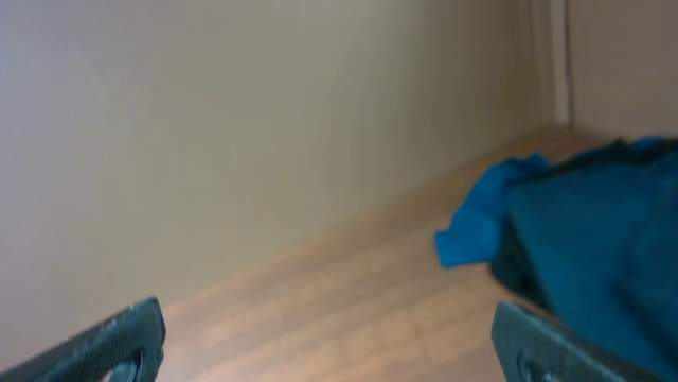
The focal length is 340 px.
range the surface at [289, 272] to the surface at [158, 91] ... 40.2 centimetres
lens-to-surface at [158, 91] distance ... 56.4 centimetres
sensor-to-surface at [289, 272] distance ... 68.7 centimetres
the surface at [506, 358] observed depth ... 8.9 centimetres
